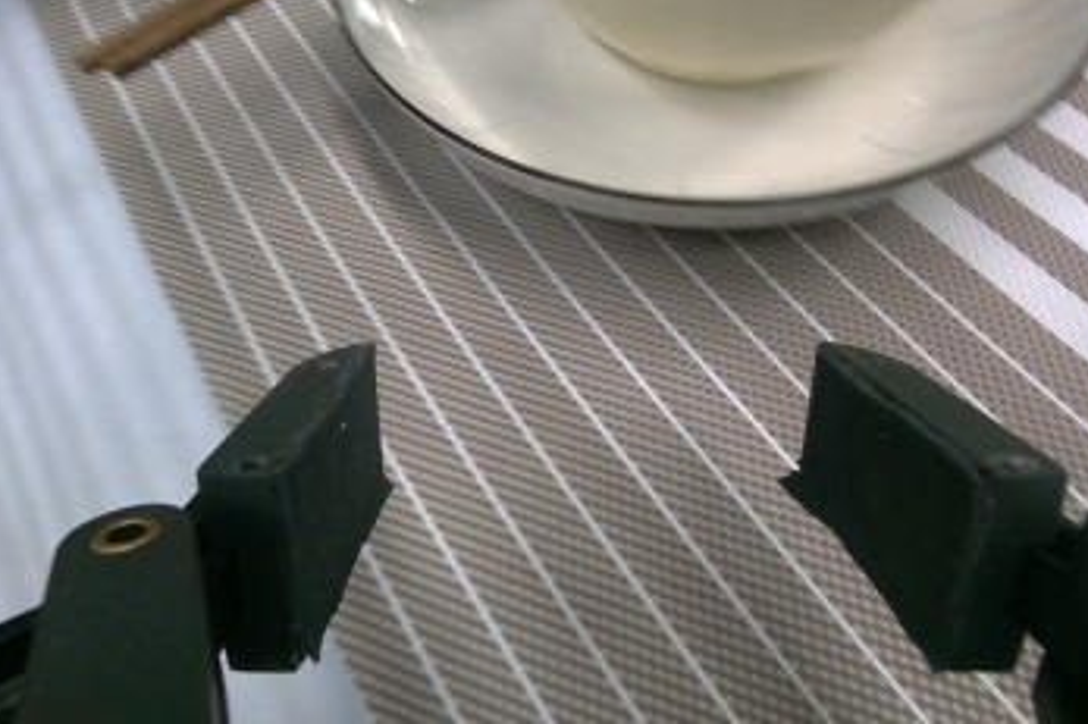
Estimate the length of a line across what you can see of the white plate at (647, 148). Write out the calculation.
Real span ~ 13.4 cm
Edge pixels: (399, 98), (1051, 98)
Span in pixels = 1051 - 399 = 652 px
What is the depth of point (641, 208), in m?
0.126
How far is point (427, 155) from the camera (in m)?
0.175
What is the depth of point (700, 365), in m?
0.143
